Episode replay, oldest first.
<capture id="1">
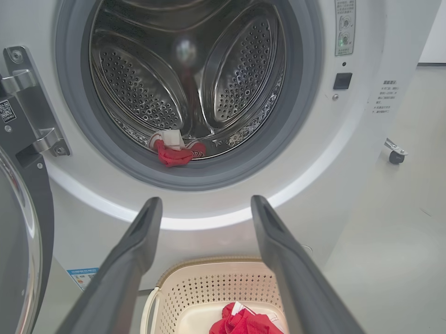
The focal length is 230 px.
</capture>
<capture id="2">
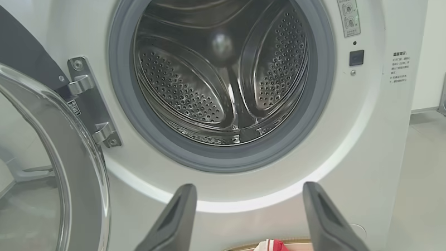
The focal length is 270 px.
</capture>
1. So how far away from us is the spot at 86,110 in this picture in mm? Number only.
400
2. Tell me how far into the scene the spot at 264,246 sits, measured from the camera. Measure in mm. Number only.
489
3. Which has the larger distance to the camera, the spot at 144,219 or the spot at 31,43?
spot at 144,219
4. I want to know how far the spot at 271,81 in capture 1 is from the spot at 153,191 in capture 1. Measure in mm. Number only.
246
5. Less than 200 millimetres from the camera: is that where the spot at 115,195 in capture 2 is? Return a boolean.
false
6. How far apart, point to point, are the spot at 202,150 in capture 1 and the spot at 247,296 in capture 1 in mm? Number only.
315
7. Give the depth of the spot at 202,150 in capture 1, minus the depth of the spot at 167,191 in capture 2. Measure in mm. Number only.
-101
